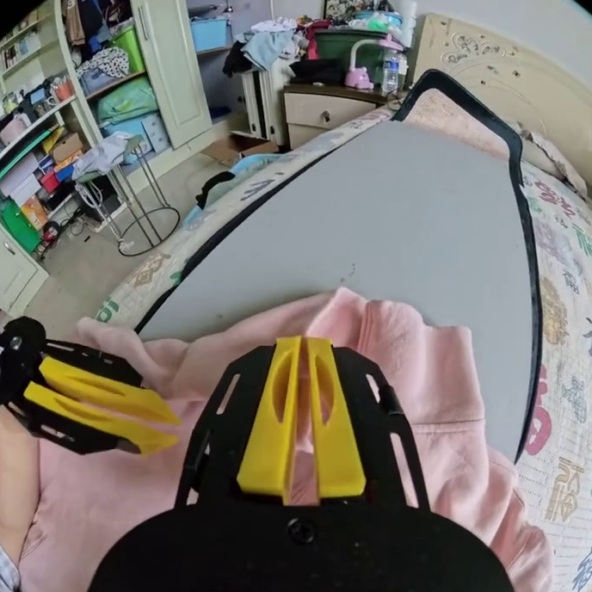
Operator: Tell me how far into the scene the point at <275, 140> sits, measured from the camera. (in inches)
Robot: 55.5 in
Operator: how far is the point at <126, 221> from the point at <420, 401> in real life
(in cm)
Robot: 176.6 cm
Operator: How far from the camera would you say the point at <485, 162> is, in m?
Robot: 0.564 m
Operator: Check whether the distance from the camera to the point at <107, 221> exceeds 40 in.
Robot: Yes
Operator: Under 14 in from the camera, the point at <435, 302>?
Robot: Yes
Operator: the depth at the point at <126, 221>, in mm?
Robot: 1340 mm
